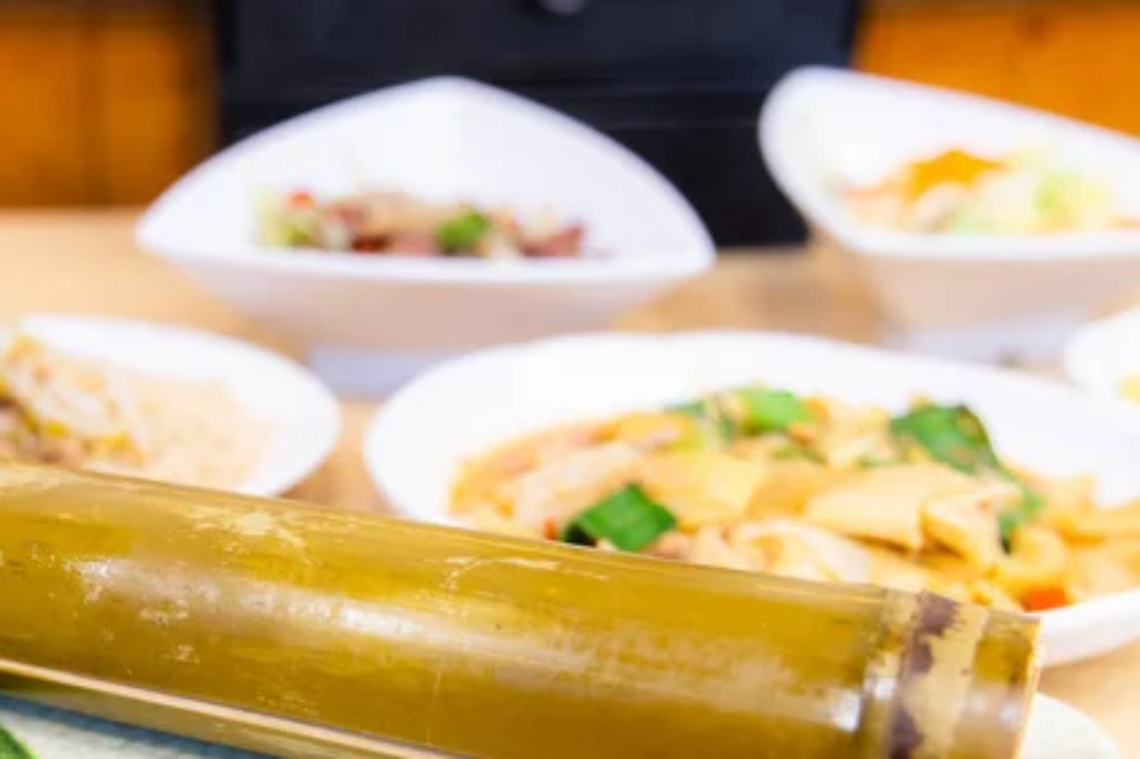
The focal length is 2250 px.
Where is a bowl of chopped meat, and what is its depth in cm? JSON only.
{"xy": [430, 225], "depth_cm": 74.7}
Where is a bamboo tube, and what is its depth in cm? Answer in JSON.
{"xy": [484, 668], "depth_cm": 46.4}
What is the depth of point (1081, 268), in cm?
70.0
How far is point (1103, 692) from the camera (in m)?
0.548
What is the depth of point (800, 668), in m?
0.450
